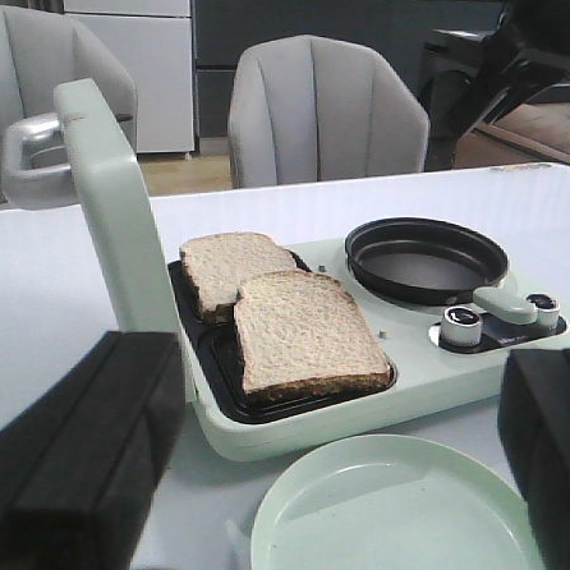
the bread @ (307,340) width estimate: 0.103 meters
viewer distance to the bread @ (307,340): 0.480 meters
